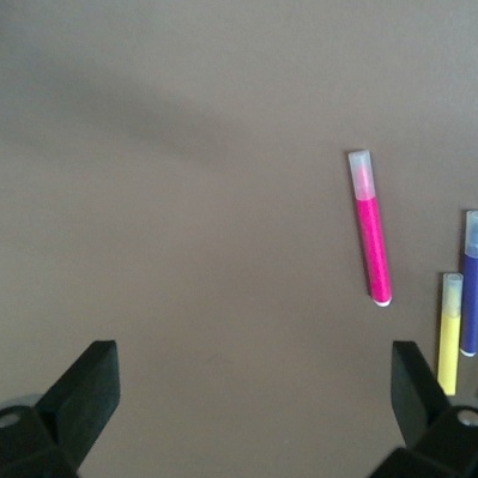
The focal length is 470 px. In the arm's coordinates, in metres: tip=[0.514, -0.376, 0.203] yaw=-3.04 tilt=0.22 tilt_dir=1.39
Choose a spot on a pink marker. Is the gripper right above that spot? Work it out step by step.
Pink marker: at (368, 207)
Going straight down, the gripper lands at: (287, 196)
Gap right in the image ≈ 0.062 m
Gap up in the image ≈ -0.007 m
Image right, in the arm's axes = (cos(yaw), sin(yaw)) = (cos(-3.04), sin(-3.04)) = (-0.995, -0.101)
Image up, in the arm's axes = (-sin(yaw), cos(yaw)) = (0.101, -0.995)
Move = gap right · image right + gap up · image up = 0.062 · (-0.995, -0.101) + (-0.007) · (0.101, -0.995) = (-0.062, 0.001) m
New position = tip + move = (0.514, -0.376) + (-0.062, 0.001) = (0.452, -0.375) m
Distance to move = √((-0.062)² + 0.001²) = 0.062 m
Lined up (within 0.02 m)? 0.062 ≥ 0.02, so no
